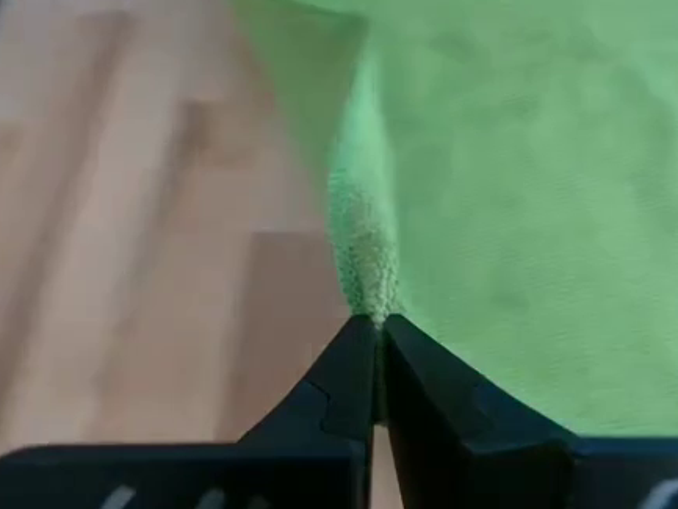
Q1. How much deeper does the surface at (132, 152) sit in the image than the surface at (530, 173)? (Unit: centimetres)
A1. approx. 3.2 cm

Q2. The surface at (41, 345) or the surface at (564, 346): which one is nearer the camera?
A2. the surface at (564, 346)

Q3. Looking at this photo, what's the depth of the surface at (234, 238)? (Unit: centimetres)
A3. approx. 20.5 cm

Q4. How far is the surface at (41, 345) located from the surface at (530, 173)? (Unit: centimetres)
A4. approx. 20.5 cm

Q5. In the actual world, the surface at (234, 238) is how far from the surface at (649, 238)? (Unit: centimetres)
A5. approx. 15.3 cm

